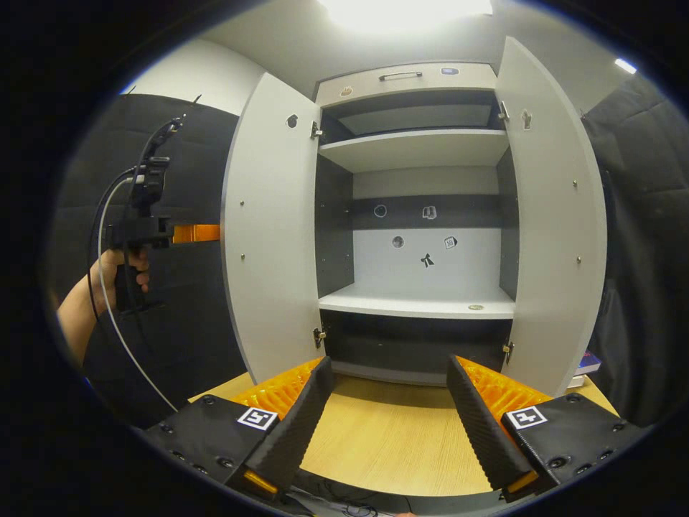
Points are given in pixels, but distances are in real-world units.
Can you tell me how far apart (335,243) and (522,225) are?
1.471 feet

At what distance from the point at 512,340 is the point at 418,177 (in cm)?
54.7

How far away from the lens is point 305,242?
1.582 feet

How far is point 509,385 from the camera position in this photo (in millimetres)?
75

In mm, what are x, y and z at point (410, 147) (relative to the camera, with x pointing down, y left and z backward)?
(-287, -137, -449)

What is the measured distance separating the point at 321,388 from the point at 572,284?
26.4cm

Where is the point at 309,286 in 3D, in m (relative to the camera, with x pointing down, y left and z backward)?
(0.069, 0.078, -0.497)

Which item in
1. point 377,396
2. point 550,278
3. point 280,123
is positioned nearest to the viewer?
point 550,278

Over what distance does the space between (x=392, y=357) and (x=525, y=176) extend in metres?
0.613

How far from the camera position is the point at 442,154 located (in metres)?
0.468

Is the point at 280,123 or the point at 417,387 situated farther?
the point at 417,387

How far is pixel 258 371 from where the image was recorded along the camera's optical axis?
1.110ft

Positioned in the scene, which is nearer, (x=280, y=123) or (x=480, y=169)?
(x=280, y=123)

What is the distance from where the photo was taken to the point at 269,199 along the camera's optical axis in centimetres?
37.6

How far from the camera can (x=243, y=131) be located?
0.948ft

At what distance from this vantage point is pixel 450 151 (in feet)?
1.478

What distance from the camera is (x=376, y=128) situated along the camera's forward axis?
60.5 cm

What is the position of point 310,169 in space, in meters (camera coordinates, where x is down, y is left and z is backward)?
(-0.220, 0.082, -0.468)

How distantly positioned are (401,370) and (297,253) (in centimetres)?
42.3

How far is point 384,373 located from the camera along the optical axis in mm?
525

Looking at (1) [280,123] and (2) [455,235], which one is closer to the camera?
(1) [280,123]

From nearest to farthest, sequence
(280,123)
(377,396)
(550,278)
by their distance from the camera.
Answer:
(550,278)
(280,123)
(377,396)

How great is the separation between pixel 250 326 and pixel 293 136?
405 millimetres
